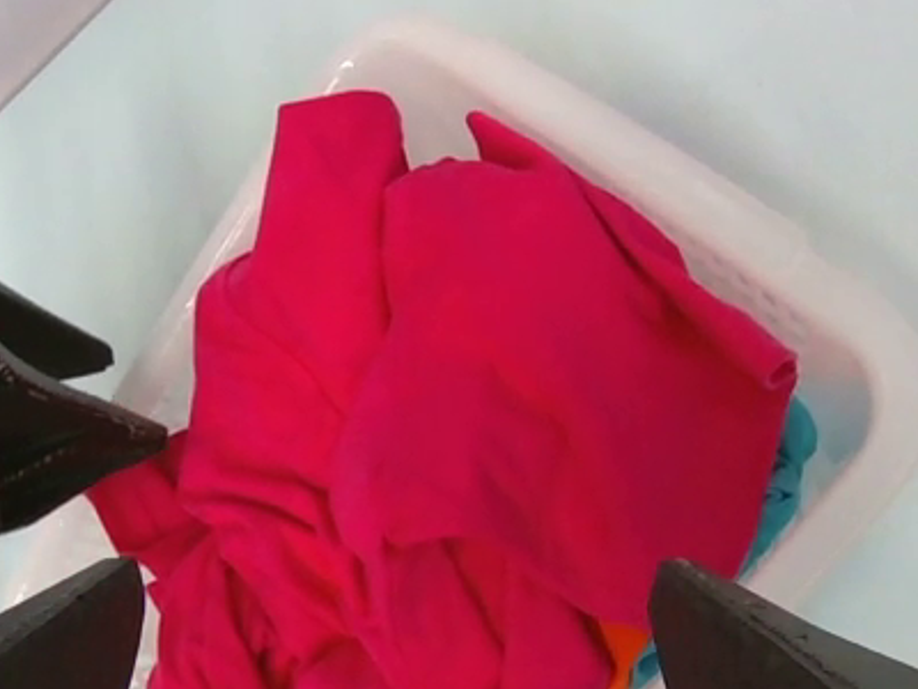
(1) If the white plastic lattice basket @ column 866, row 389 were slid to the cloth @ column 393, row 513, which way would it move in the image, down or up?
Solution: Down
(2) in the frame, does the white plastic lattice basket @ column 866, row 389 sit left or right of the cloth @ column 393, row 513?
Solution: Right
